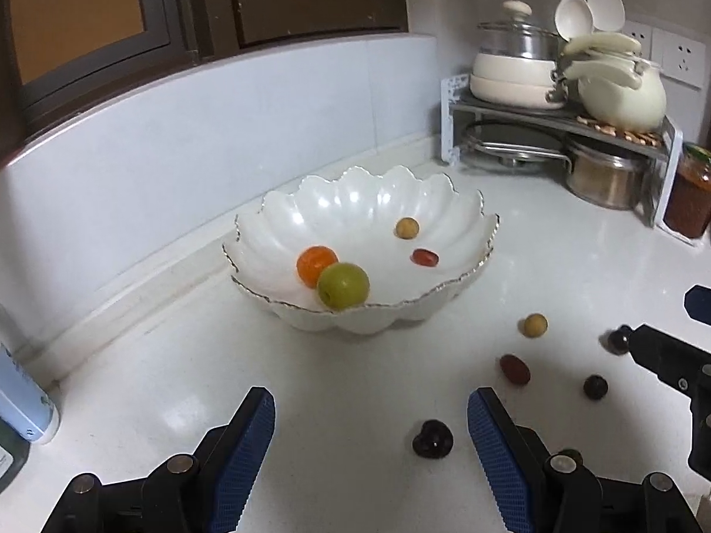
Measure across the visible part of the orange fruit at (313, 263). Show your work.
Physical span ≈ 4.3 cm
Opposite edges: (301, 279), (327, 247)
Span in pixels = √((327 − 301)² + (279 − 247)²) = 41 px
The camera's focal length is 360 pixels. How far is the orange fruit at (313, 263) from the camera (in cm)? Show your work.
Depth = focal length × physical span ÷ span in pixels = 360 × 4.3 ÷ 41 = 37.8 cm
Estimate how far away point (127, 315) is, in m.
0.366
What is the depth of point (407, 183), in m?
0.456
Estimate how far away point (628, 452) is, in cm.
21.2
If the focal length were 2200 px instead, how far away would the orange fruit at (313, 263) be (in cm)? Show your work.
Depth = focal length × physical span ÷ span in pixels = 2200 × 4.3 ÷ 41 = 230.7 cm
